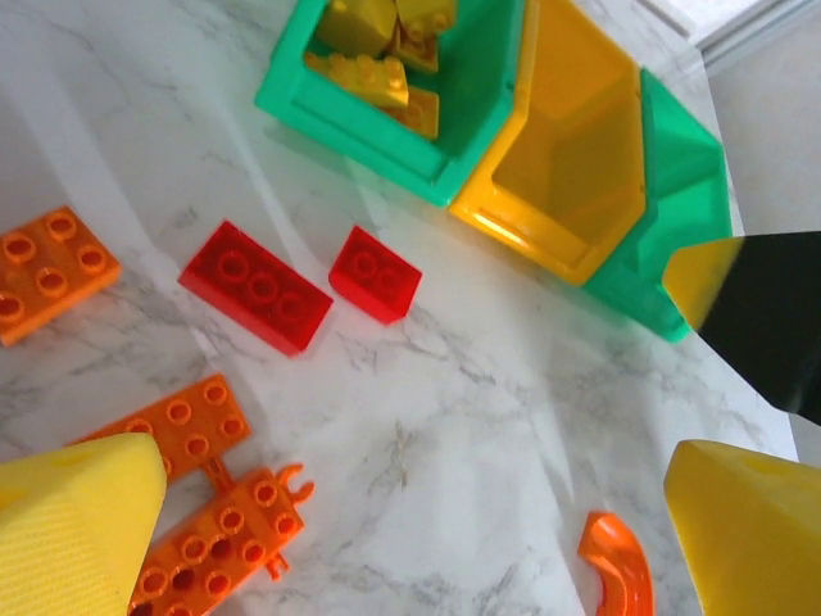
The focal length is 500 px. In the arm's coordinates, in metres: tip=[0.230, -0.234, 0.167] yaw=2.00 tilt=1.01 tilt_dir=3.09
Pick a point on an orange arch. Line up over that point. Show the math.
Orange arch: pixel (617, 578)
Going straight down, the gripper lands at: (208, 468)
Offset right in the picture ≈ 0.260 m
Offset up in the picture ≈ -0.063 m
Picture right, in the arm's axes = (cos(yaw), sin(yaw)) = (cos(2.00), sin(2.00)) = (-0.416, 0.909)
Picture up, in the arm's axes = (-sin(yaw), cos(yaw)) = (-0.909, -0.416)
Move = offset right × picture right + offset up × picture up = 0.260 × (-0.416, 0.909) + (-0.063) × (-0.909, -0.416) = (-0.051, 0.263) m
New position = tip + move = (0.230, -0.234) + (-0.051, 0.263) = (0.179, 0.029) m
Length of the move = √((-0.051)² + 0.263²) = 0.268 m
Already lined up (within 0.02 m)? 0.268 ≥ 0.02, so no
